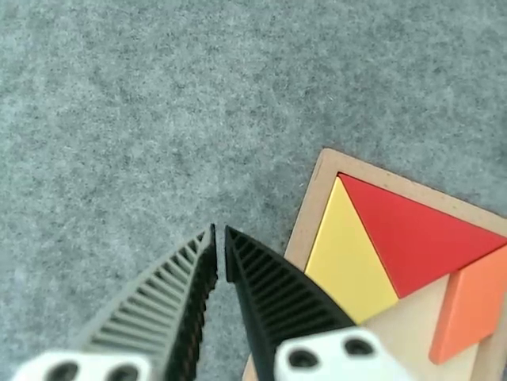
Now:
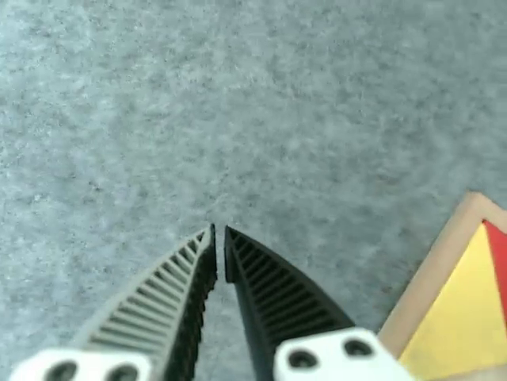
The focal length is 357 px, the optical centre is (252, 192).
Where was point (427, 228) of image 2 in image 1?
[291, 193]
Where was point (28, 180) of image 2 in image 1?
out of view
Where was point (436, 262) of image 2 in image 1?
[305, 223]
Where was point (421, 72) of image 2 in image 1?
[252, 50]
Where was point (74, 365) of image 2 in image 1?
on the gripper
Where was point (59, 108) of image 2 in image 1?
out of view
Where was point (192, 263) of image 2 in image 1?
on the gripper
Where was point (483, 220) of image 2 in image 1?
[338, 172]
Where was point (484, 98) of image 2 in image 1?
[318, 59]
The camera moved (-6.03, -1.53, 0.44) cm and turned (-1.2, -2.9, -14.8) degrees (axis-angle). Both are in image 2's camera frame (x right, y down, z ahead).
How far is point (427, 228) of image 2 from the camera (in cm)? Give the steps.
Match in image 1: (291, 193)
Lens distortion: small
With the camera's turn undone = (291, 193) rotated by (1.2, 2.9, 14.8) degrees = (309, 198)
Shift in x = 309 − 427 = -118 px
Pixels from centre = 309 − 252 = 57 px
Depth = (focal length × move right − pixels from centre × move ahead) ÷ shift = (357 × (-6.03) − 57 × 0.44) ÷ (-118) = (-2152.71 − 25.08) ÷ (-118) = -2177.79 ÷ (-118) = 18.5 cm
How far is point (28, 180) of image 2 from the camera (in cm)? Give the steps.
Match in image 1: out of view, so can't triangulate
Depth ≈ 17.2 cm
